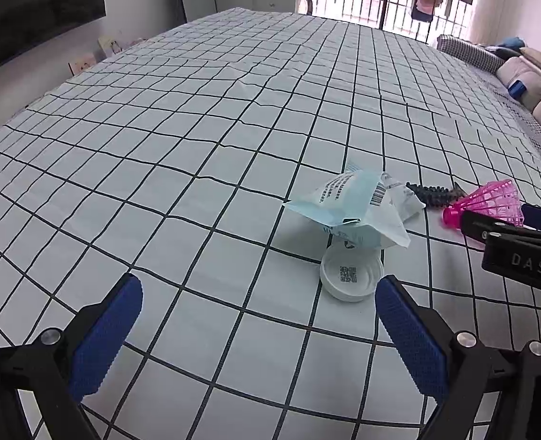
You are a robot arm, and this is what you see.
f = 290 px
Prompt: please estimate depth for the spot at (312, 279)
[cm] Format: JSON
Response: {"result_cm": 17.8}

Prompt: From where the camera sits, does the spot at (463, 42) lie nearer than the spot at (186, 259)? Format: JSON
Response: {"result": false}

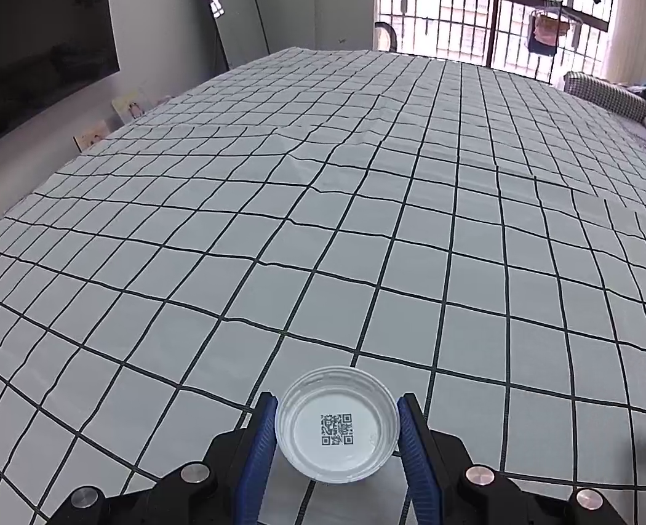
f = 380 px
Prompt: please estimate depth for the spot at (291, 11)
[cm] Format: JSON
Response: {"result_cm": 183.1}

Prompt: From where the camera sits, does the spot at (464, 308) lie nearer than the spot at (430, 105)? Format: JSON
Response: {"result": true}

